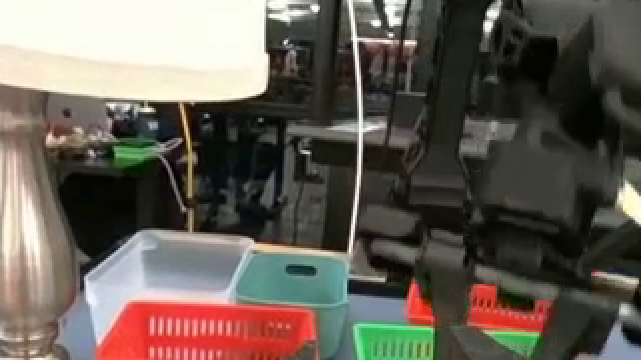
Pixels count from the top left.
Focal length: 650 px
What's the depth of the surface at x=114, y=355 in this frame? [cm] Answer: 45.6 centimetres
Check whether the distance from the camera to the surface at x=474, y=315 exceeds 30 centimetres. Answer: yes
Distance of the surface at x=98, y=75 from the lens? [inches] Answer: 9.8 inches
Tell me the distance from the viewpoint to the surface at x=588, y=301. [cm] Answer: 31.4 centimetres
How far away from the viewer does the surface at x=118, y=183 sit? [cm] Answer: 238.2 centimetres
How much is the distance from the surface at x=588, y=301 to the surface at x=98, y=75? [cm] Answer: 24.5 centimetres
